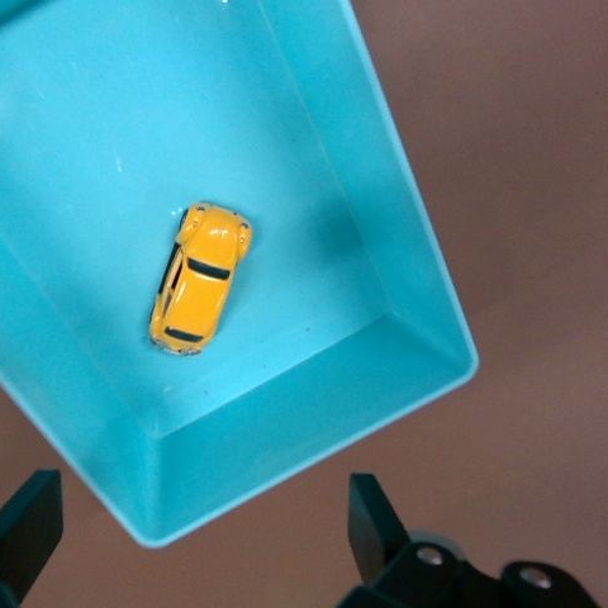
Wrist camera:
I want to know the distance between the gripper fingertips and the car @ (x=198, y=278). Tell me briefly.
Approximately 17.8 cm.
